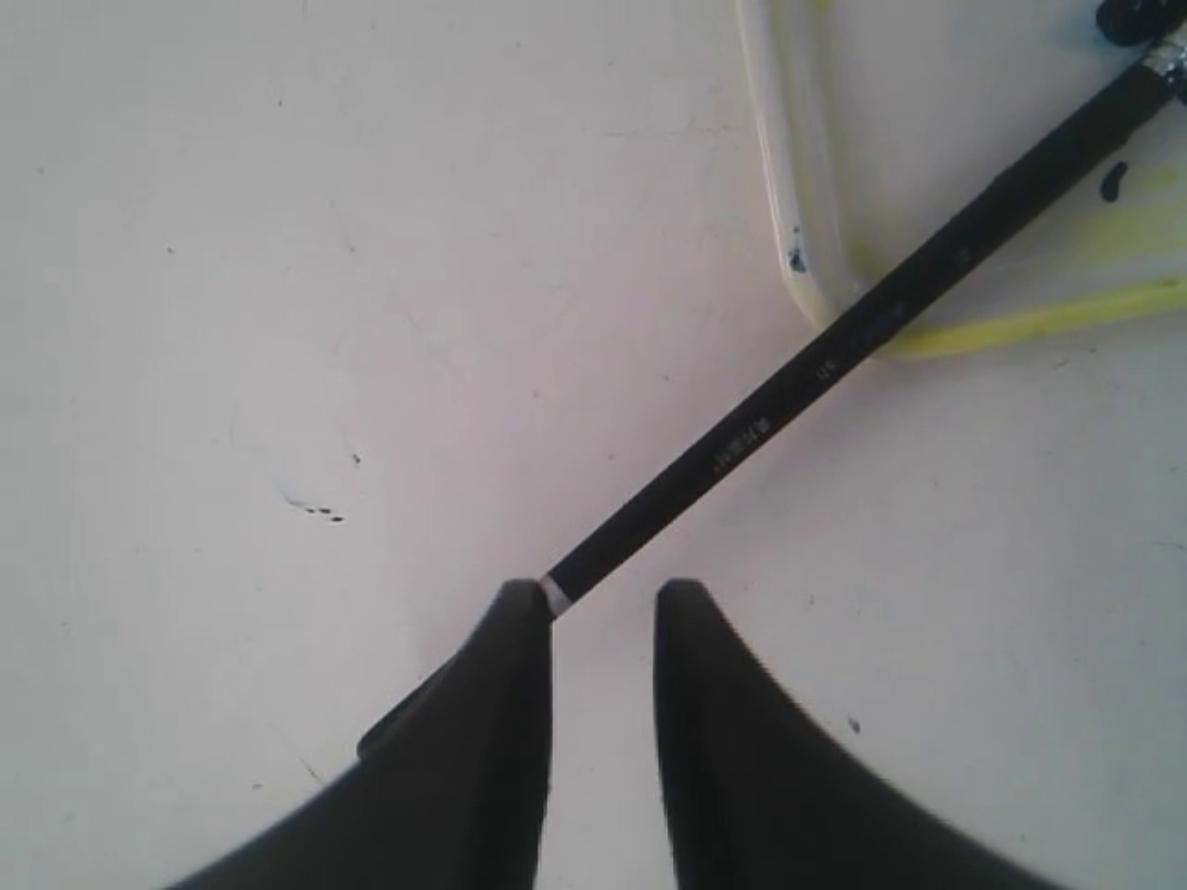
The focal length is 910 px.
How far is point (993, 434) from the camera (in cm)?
23.5
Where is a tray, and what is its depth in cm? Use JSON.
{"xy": [893, 102], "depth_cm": 22.5}
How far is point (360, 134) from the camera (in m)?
0.22
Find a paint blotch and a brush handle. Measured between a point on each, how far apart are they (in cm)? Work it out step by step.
Paint blotch: pixel (1110, 190), depth ≈ 22.8 cm
Brush handle: pixel (1132, 101), depth ≈ 21.6 cm
Offset across the image ≈ 1.8 cm
Depth offset = 22.8 - 21.6 = 1.2 cm
Straight-line distance = √(offset across the image² + depth offset²) = √(1.8² + 1.2²) = 2.2 cm
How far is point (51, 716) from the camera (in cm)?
23.1
